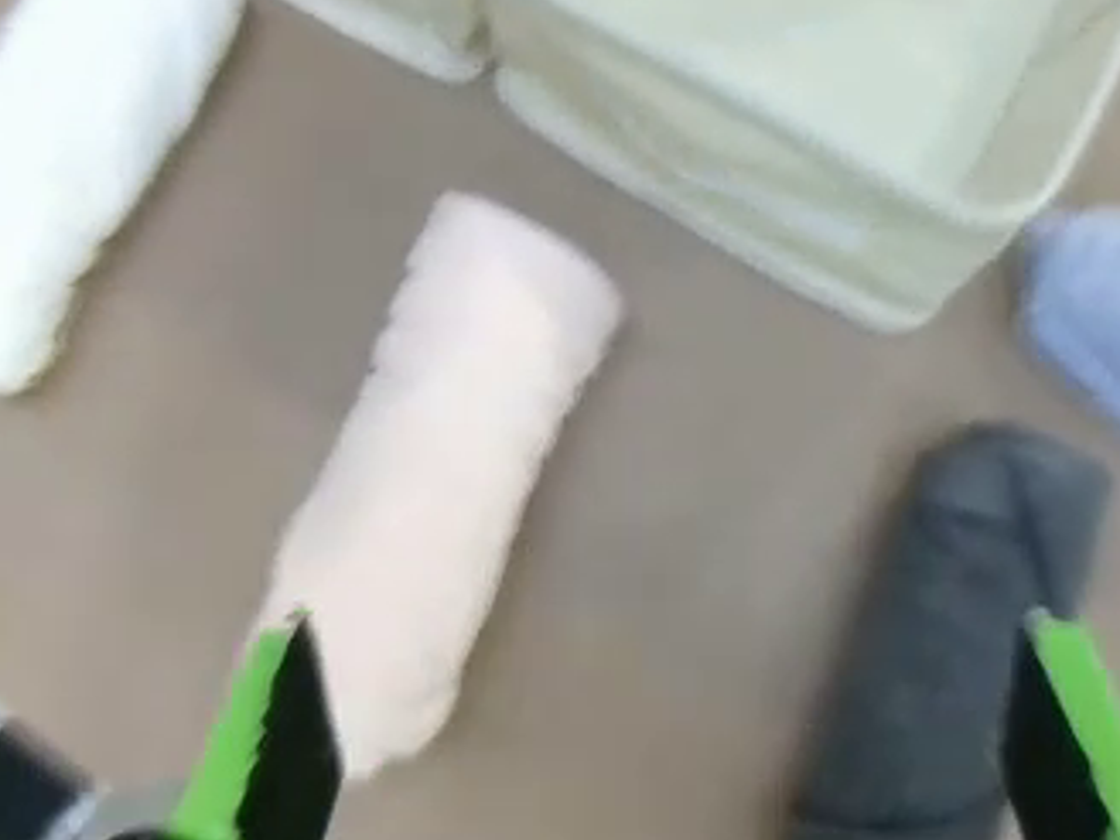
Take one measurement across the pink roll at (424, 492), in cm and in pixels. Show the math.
Real span ≈ 7.6 cm
Endpoints: (329, 450), (517, 533)
Span in pixels = √((517 − 329)² + (533 − 450)²) = 206 px
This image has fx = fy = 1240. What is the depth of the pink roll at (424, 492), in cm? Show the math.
Distance = focal length × real span ÷ span in pixels = 1240 × 7.6 ÷ 206 = 45.7 cm
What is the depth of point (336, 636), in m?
0.429
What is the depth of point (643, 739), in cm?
48.9
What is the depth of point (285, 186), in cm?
52.8
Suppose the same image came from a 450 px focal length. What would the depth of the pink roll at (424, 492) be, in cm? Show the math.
Distance = focal length × real span ÷ span in pixels = 450 × 7.6 ÷ 206 = 16.6 cm
